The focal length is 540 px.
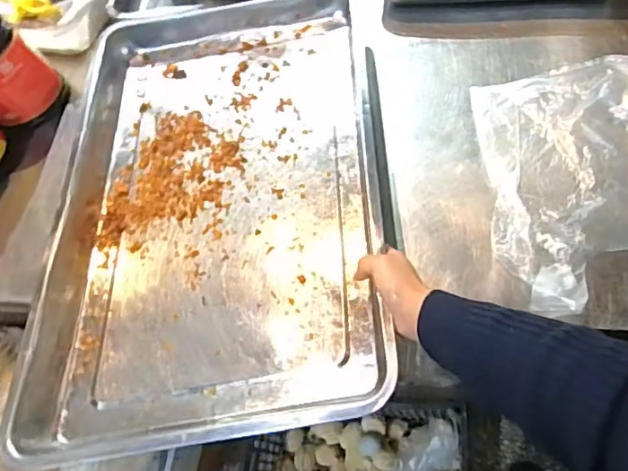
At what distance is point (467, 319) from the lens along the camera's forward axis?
46.2 cm

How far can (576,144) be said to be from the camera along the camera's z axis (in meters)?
0.637

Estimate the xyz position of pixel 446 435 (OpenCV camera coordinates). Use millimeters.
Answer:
(298, 428, 1226)

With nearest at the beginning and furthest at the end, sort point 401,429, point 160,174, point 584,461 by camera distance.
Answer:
point 584,461
point 160,174
point 401,429

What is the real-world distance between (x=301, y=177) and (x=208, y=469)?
96.5 centimetres

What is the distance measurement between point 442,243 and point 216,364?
0.930 ft

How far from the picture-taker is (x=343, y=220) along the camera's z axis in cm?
66.5

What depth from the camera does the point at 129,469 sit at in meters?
0.826

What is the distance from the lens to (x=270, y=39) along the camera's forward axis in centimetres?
82.9

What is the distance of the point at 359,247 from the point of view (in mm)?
643

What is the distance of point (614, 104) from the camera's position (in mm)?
635

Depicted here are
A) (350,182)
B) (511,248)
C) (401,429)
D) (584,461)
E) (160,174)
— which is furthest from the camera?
(401,429)

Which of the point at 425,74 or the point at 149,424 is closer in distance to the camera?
the point at 149,424

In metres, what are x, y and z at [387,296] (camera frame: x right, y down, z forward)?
(0.075, 0.057, 0.539)

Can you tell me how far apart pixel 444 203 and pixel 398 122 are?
0.135m

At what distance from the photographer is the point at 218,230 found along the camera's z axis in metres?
0.716

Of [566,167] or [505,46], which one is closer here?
[566,167]

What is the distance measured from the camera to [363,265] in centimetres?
56.9

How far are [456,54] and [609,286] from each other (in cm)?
38.6

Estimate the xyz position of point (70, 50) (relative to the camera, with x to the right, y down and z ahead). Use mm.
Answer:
(-372, -296, 908)

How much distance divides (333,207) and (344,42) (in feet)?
0.879

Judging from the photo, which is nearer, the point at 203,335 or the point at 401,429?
the point at 203,335

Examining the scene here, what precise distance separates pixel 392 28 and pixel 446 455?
901 millimetres
